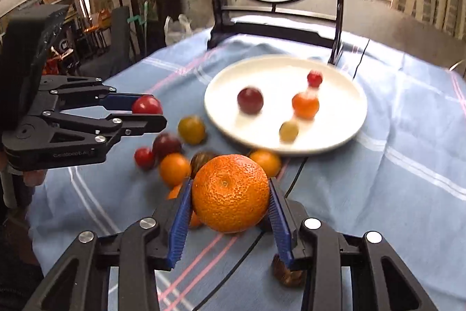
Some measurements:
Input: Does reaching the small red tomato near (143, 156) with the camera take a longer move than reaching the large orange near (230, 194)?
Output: yes
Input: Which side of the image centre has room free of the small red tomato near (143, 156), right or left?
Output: right
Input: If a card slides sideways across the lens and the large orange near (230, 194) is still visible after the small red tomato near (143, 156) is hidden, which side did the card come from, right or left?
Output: left
